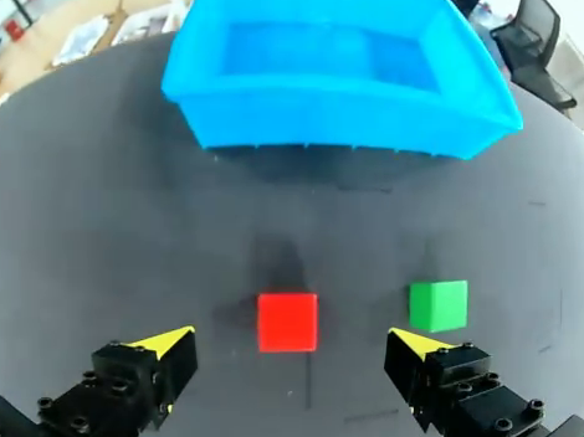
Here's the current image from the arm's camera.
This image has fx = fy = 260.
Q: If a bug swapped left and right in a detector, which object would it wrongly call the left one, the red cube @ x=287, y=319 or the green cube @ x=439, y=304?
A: The green cube.
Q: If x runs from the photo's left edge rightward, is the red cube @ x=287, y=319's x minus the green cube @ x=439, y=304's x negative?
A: Yes.
